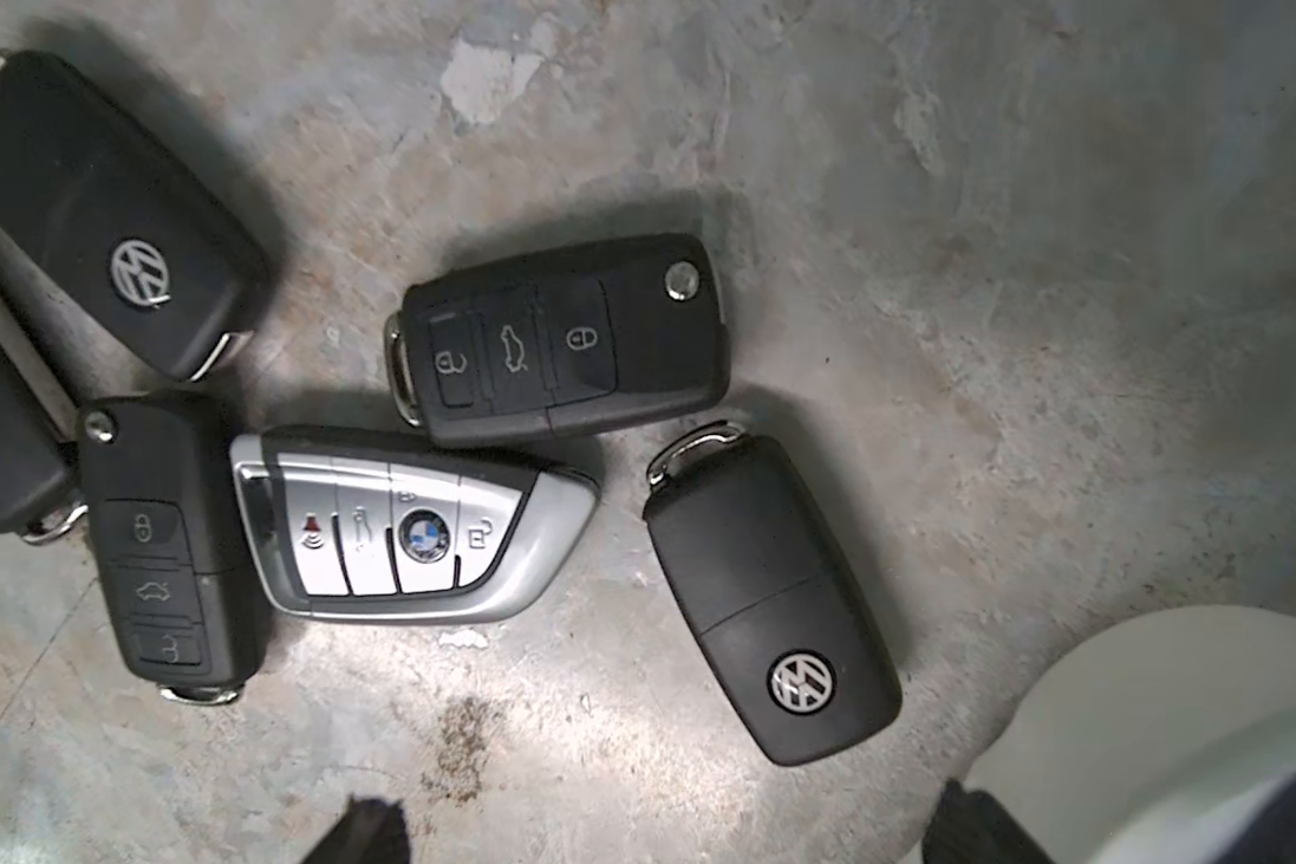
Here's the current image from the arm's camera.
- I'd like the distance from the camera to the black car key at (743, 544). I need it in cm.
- 15.9 cm.
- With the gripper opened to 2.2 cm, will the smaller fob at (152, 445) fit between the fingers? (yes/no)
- No.
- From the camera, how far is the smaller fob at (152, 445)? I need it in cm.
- 17.1 cm.
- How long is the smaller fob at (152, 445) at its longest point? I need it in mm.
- 66 mm.
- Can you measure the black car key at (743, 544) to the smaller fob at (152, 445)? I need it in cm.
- 12.7 cm.
